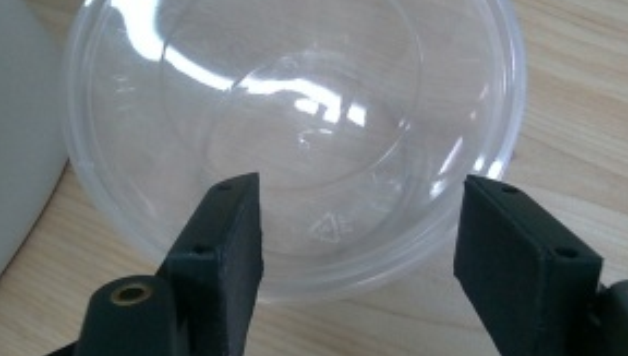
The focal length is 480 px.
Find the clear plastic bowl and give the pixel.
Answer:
(295,95)

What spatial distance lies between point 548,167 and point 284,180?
100 mm

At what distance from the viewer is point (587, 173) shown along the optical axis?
0.18 meters

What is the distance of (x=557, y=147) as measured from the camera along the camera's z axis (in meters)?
0.18

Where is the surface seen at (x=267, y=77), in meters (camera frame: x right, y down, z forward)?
(-0.019, -0.040, 0.192)

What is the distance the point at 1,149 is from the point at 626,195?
0.721ft

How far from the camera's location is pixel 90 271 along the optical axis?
172 mm

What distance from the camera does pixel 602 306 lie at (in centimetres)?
7.0

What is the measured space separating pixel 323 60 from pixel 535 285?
13.8cm

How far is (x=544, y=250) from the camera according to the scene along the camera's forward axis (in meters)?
0.07

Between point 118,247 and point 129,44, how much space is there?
0.08 meters

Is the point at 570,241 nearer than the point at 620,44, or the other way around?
the point at 570,241

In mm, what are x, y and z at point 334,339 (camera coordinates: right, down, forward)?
(7, 55, 160)

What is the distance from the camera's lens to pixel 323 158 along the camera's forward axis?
17.9 cm

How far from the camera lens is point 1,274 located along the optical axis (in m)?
0.17

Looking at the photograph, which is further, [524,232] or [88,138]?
[88,138]

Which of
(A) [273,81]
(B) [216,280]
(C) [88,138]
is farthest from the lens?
(A) [273,81]

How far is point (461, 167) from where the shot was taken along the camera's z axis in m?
0.17
